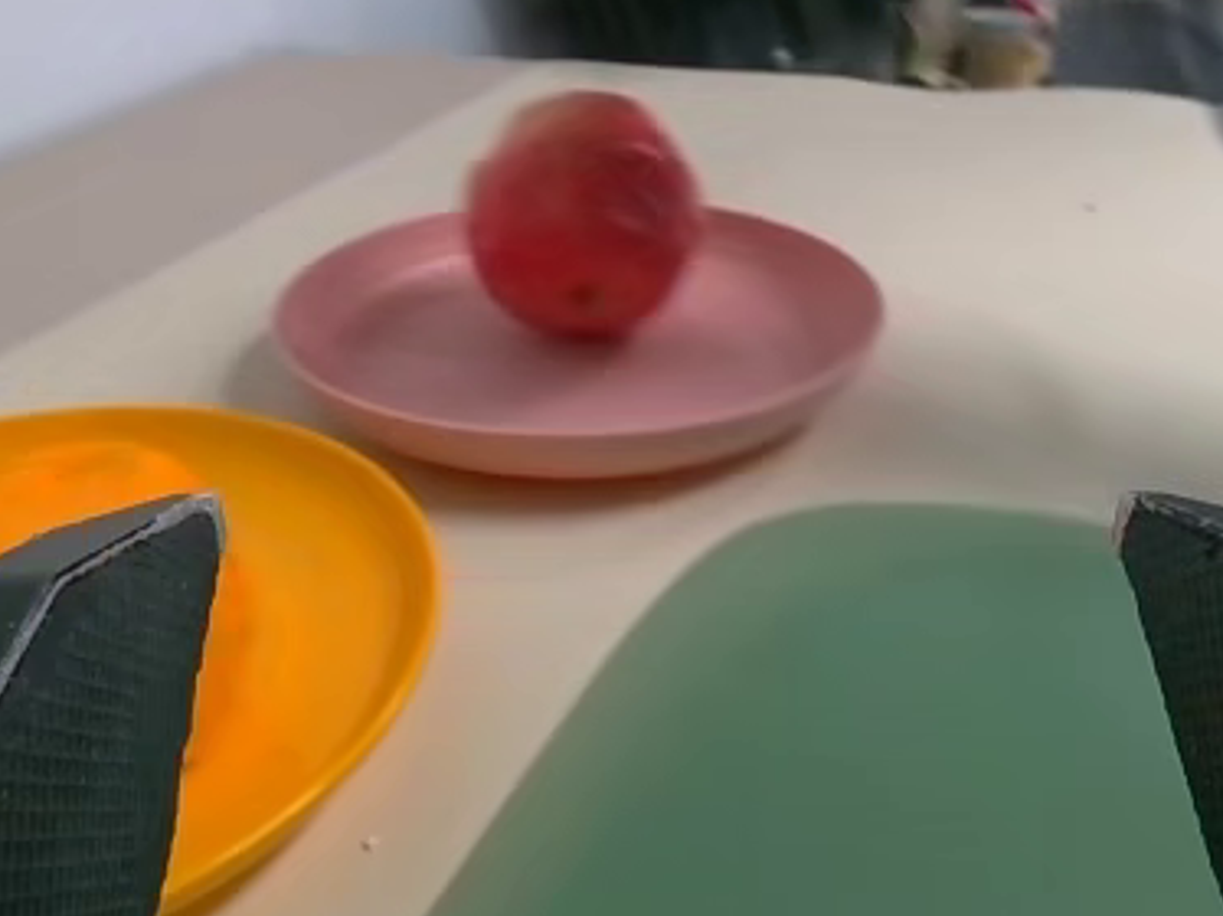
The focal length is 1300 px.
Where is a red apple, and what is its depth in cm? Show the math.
Pixel: (586, 214)
Opposite edges: (510, 317), (654, 119)
Size in pixels = sqrt((654 - 510)^2 + (317 - 119)^2) = 245 px
Physical size ≈ 7.7 cm
Distance = focal length * physical size / size in pixels = 1300 * 7.7 / 245 = 40.9 cm
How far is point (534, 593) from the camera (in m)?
0.311
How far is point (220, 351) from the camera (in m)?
0.445
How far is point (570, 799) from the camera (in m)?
0.250
